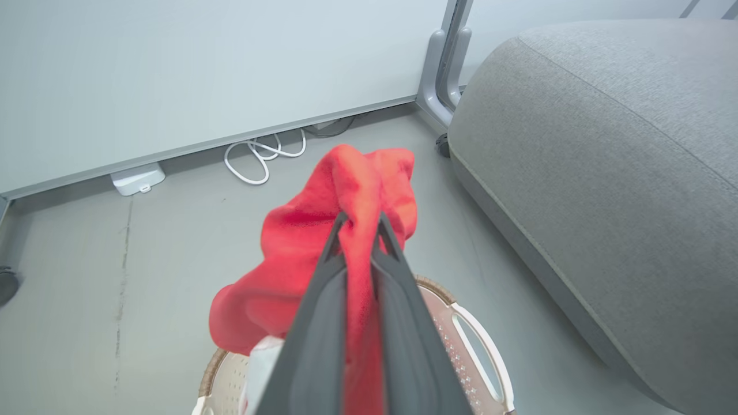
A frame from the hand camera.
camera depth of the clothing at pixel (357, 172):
9 centimeters.
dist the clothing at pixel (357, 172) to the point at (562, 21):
100 centimeters.
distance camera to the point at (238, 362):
31 centimeters.
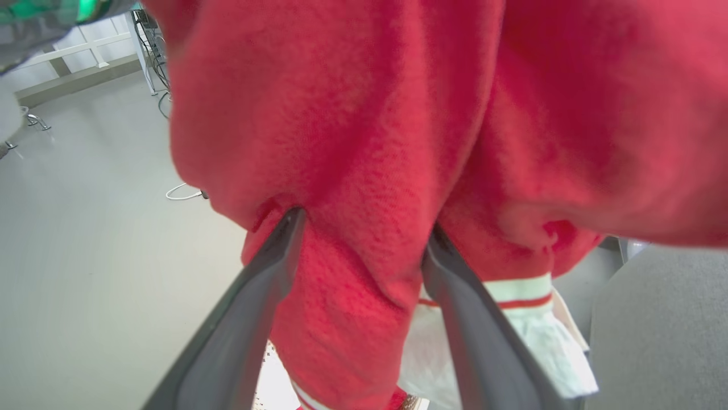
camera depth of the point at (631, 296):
34 centimeters.
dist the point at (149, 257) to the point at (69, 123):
138 centimeters.
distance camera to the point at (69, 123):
144 centimeters.
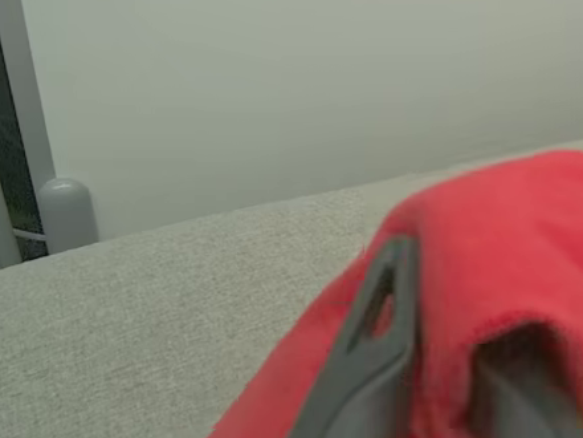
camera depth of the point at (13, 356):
28 centimeters.
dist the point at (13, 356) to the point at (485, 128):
53 centimeters.
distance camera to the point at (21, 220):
57 centimeters.
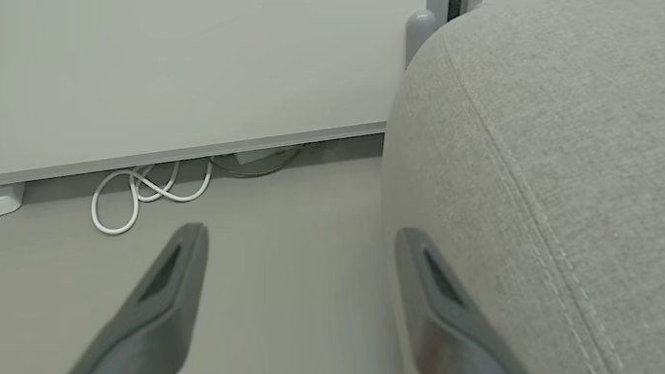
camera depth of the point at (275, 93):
68 centimeters.
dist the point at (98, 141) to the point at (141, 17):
21 centimeters.
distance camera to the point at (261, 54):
64 centimeters.
